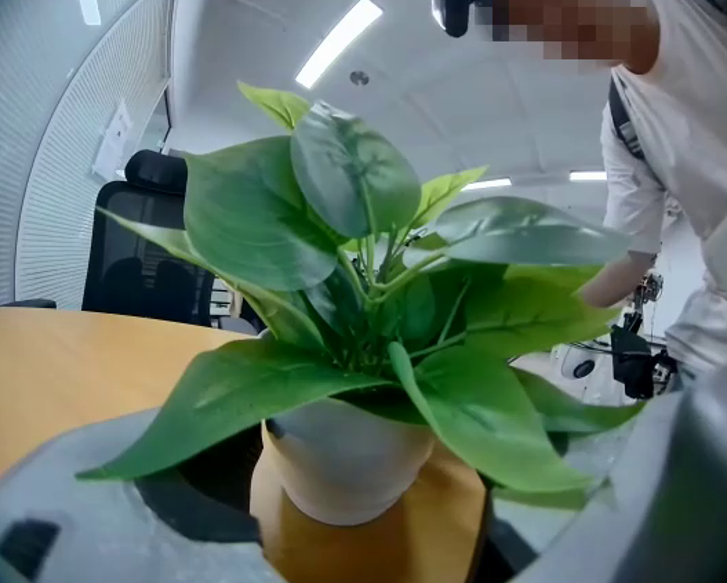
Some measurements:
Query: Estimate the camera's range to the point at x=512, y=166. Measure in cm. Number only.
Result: 289.9
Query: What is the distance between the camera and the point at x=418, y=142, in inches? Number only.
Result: 130.3
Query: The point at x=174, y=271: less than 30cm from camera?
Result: no
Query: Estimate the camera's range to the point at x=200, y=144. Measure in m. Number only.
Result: 1.974
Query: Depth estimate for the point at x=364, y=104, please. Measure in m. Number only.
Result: 2.604
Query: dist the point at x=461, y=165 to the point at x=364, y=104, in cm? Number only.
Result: 212.8
